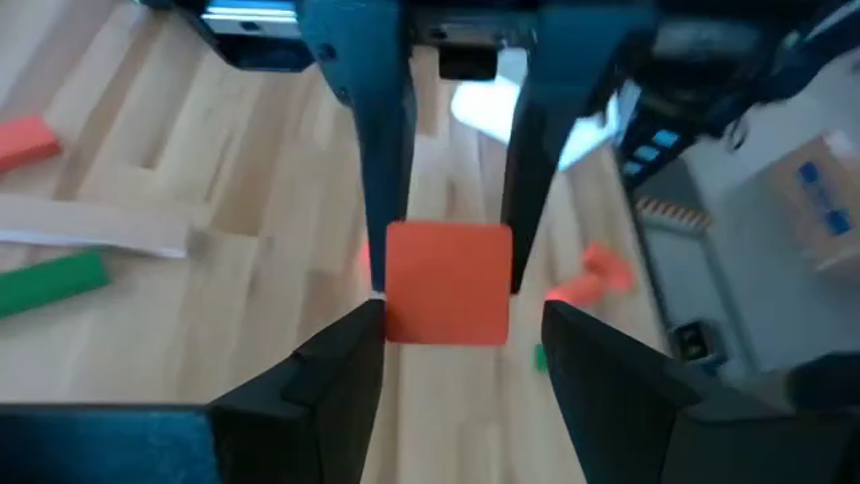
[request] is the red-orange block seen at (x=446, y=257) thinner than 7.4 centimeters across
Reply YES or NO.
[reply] YES.
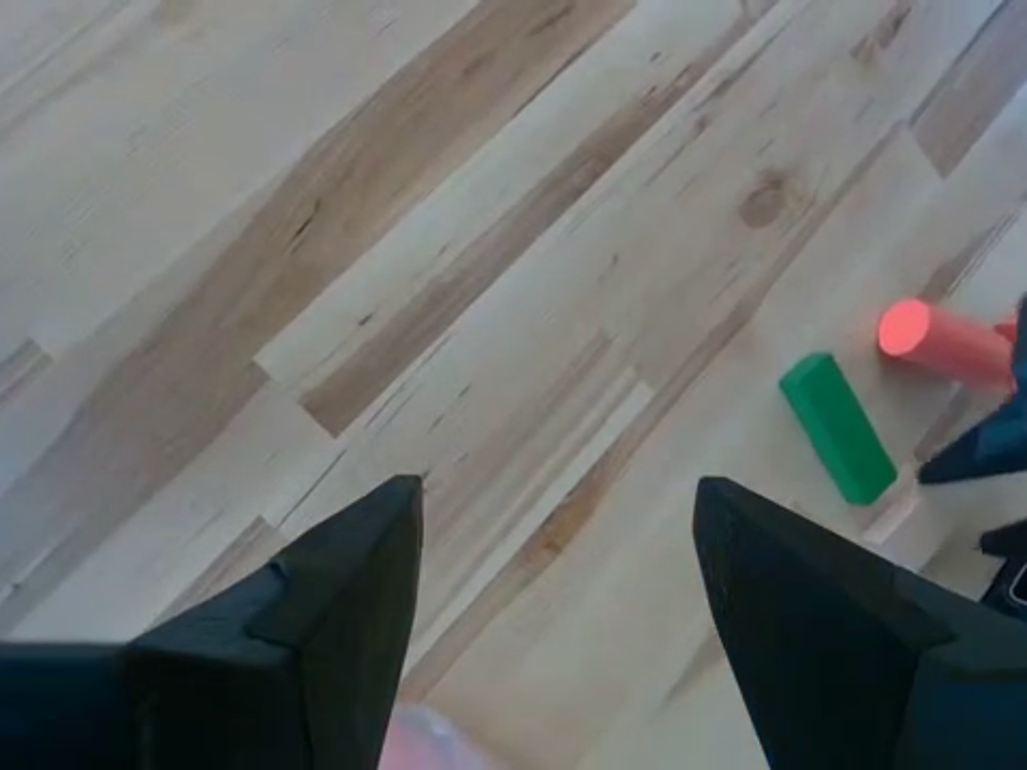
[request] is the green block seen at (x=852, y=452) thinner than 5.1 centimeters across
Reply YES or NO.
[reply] YES.
